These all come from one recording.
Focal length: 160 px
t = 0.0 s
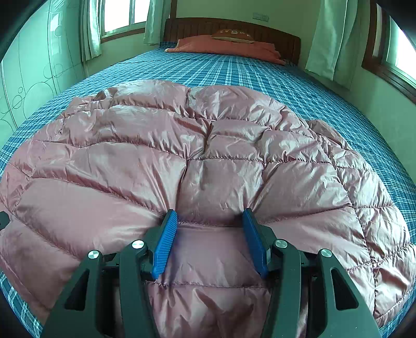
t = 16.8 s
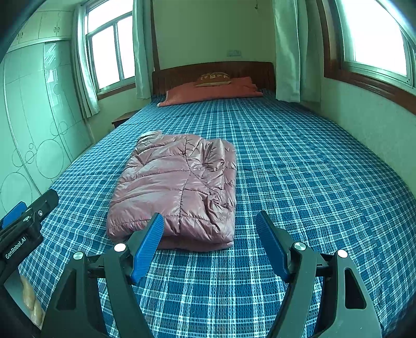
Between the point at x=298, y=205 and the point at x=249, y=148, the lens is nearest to the point at x=298, y=205.
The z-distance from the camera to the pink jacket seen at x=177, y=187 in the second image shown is 27.6 centimeters.
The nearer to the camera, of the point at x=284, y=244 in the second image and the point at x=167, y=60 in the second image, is the point at x=284, y=244 in the second image.
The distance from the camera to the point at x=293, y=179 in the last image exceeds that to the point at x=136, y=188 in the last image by 10.1 centimeters.
